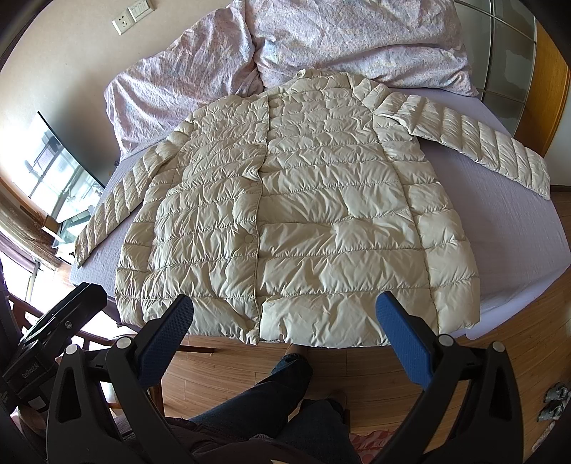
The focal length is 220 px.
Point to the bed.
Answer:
(518, 228)

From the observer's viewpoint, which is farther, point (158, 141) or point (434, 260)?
point (158, 141)

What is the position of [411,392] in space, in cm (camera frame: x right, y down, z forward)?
(56.3, 69.5, 63.9)

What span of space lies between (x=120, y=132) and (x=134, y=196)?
0.401 meters

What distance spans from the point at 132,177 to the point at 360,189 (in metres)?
0.530

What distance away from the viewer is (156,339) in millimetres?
70

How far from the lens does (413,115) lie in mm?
300

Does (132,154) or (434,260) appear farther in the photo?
(132,154)

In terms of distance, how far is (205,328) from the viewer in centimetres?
24.1

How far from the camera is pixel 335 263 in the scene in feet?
0.726

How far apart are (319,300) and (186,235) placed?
0.206 m

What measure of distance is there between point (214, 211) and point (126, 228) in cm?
27.4

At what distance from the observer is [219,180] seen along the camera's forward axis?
1.084 feet

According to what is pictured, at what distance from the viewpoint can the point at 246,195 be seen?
0.294m

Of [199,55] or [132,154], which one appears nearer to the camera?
[199,55]

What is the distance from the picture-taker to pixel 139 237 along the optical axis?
333 mm

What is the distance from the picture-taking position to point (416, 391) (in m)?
0.631

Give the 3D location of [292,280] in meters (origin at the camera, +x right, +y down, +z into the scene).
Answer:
(0.012, 0.050, 0.225)

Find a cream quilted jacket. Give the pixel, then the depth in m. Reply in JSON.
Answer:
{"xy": [296, 221], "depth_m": 0.271}
